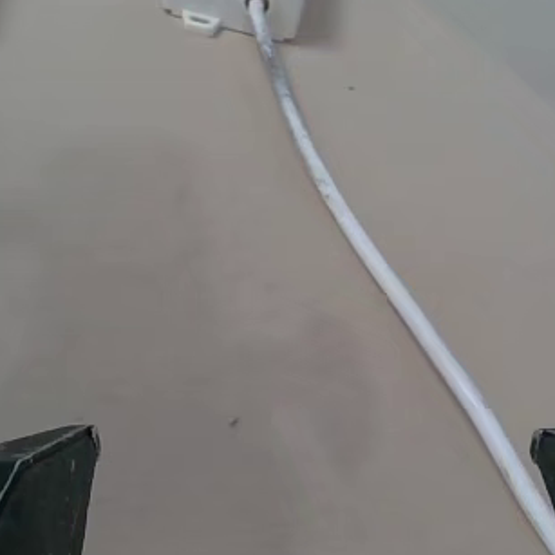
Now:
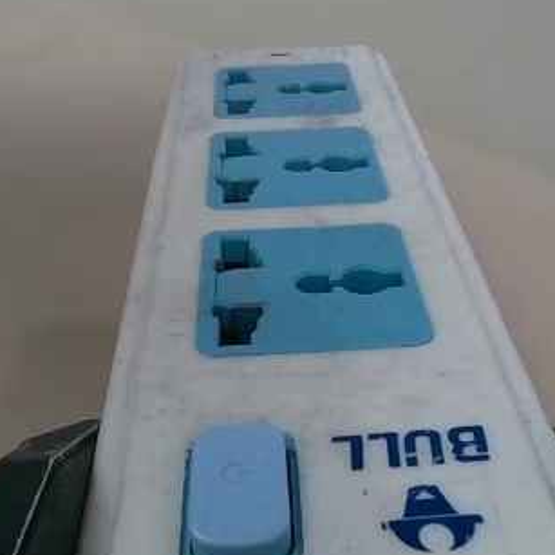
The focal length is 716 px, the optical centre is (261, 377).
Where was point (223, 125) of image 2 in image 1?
out of view
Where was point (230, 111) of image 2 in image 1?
out of view
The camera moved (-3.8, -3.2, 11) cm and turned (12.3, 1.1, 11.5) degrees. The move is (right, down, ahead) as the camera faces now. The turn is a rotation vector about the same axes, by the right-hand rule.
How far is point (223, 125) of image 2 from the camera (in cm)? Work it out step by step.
In image 1: out of view, so can't triangulate
Depth ≈ 14.3 cm
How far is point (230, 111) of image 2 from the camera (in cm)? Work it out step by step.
In image 1: out of view, so can't triangulate
Depth ≈ 15.2 cm
